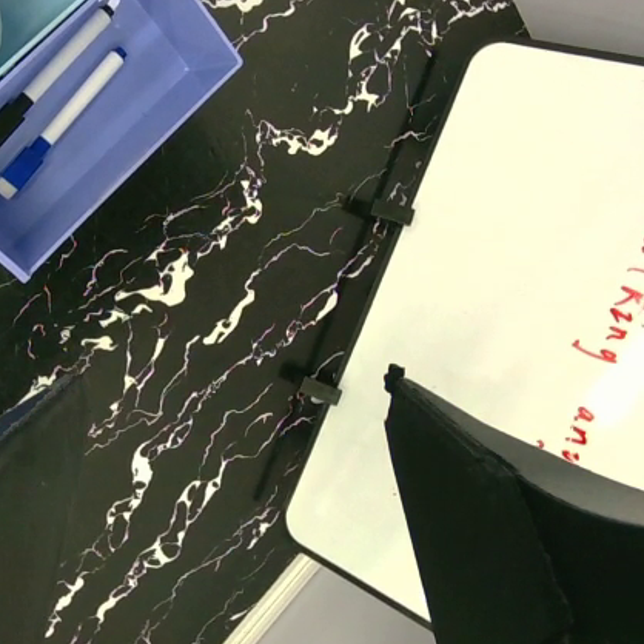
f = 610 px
Query: If you stood in front of the camera looking at it, would the purple bin at <145, 87> be on your right?
a) yes b) no
Result: a) yes
Query: If this photo were rotated a quarter turn anticlockwise, which part would the whiteboard at <573, 273> end up in, bottom or top?
a) top b) bottom
Result: a) top
